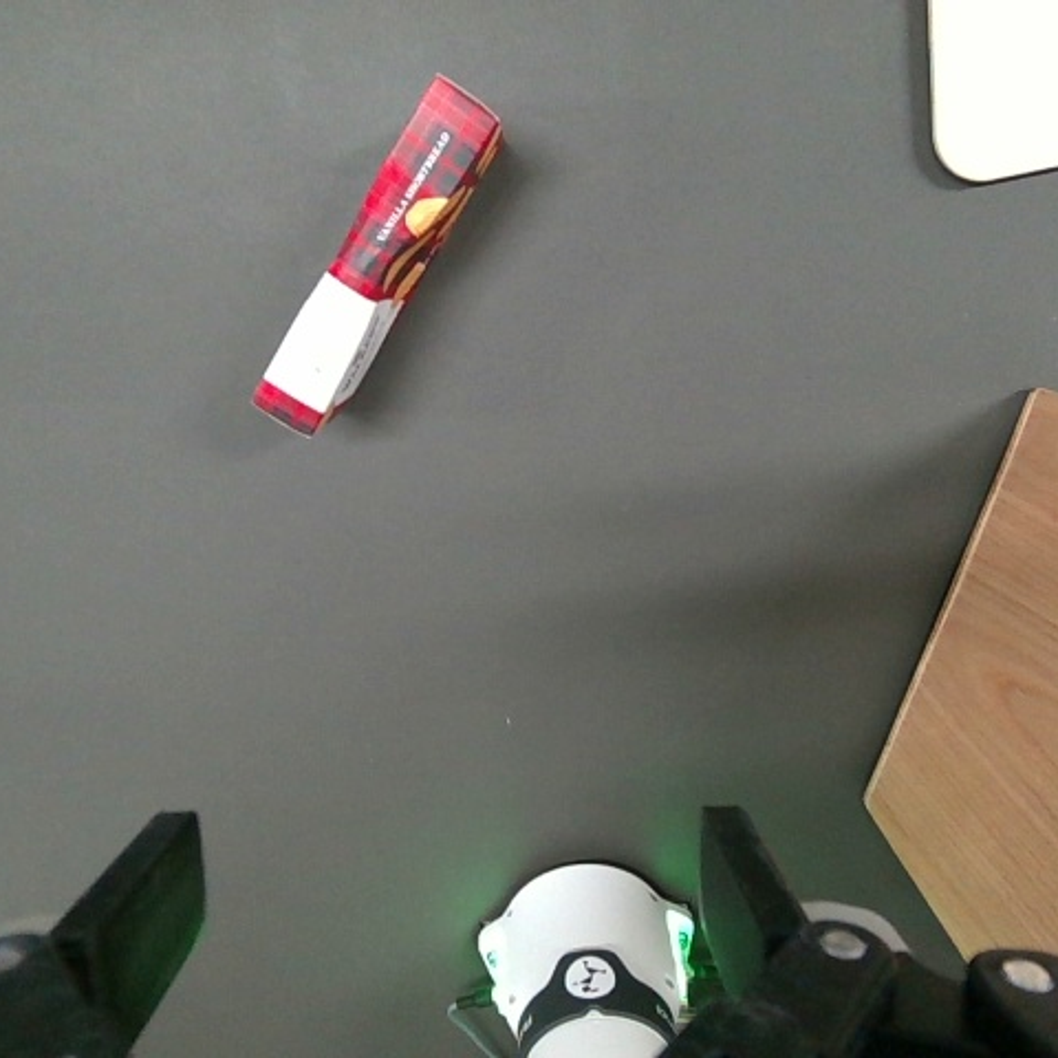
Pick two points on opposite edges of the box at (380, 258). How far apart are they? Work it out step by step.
Real span ≈ 21.2 cm
Edges: (284, 422), (476, 97)
Span in pixels = sqrt((476 - 284)^2 + (422 - 97)^2) = 377 px
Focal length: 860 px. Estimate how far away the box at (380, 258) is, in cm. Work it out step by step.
Depth = focal length * real span / span in pixels = 860 * 21.2 / 377 = 48.4 cm
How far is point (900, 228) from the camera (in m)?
0.562
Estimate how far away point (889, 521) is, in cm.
62.7
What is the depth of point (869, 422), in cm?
60.4
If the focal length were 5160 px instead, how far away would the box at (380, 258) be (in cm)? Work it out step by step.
Depth = focal length * real span / span in pixels = 5160 * 21.2 / 377 = 290.2 cm
